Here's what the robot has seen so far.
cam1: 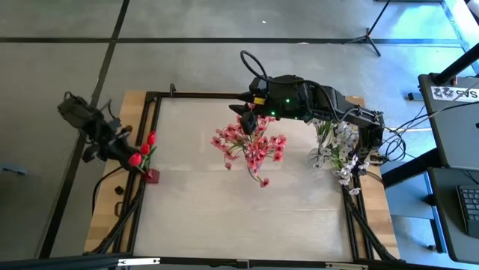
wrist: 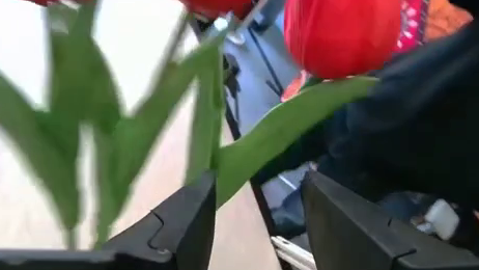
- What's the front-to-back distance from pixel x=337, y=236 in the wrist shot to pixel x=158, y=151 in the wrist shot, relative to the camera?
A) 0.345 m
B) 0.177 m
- A) 0.345 m
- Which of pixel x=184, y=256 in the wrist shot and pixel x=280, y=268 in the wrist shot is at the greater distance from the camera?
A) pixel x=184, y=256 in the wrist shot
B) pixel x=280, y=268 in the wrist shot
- B) pixel x=280, y=268 in the wrist shot
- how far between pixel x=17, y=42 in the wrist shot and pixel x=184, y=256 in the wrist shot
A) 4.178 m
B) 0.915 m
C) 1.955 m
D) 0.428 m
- D) 0.428 m
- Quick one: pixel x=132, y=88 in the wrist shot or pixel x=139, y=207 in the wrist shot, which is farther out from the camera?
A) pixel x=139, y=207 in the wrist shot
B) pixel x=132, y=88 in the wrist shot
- B) pixel x=132, y=88 in the wrist shot
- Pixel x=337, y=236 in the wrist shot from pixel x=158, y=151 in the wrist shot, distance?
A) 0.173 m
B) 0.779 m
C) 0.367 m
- C) 0.367 m
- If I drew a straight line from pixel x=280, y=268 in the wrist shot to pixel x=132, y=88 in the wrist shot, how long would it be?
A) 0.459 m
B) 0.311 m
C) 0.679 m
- B) 0.311 m
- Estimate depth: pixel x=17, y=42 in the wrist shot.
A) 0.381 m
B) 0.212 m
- A) 0.381 m
